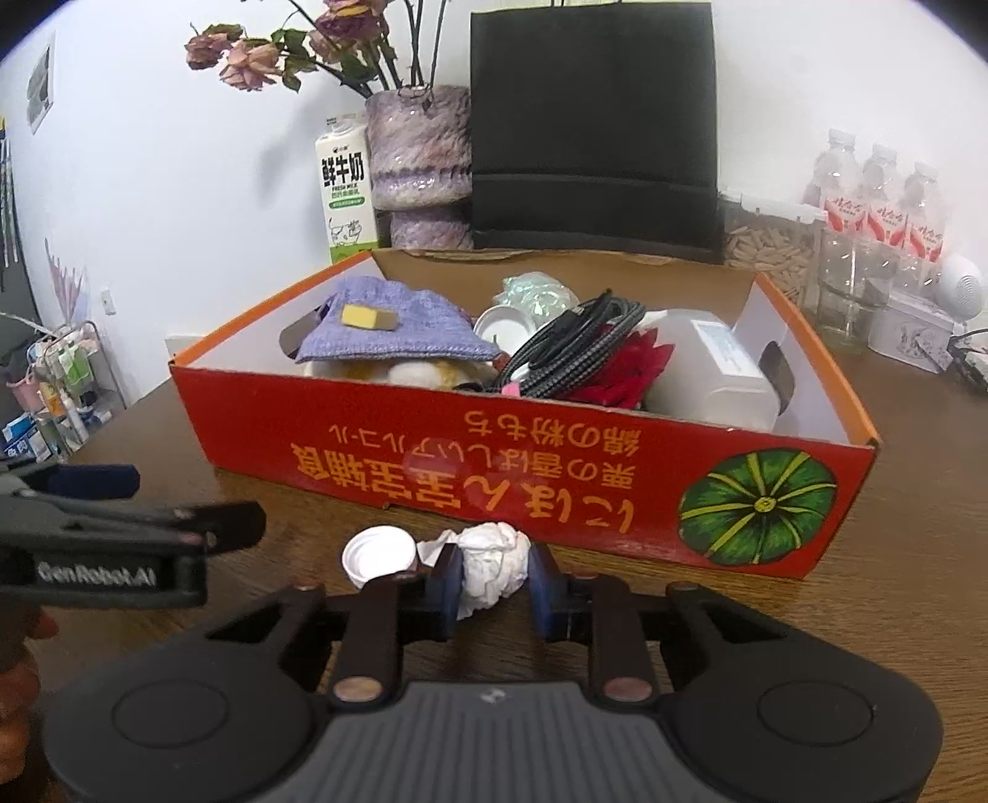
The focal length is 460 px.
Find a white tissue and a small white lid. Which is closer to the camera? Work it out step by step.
White tissue: at (495, 550), depth ≈ 14.5 cm
Small white lid: at (378, 550), depth ≈ 18.0 cm
Comparison: 14.5 < 18.0
Closer to the camera: white tissue
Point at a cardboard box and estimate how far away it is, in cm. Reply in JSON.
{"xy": [578, 475], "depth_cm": 16.0}
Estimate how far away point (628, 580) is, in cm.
17.1
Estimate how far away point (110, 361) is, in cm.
125.9
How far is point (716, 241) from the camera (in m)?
0.384
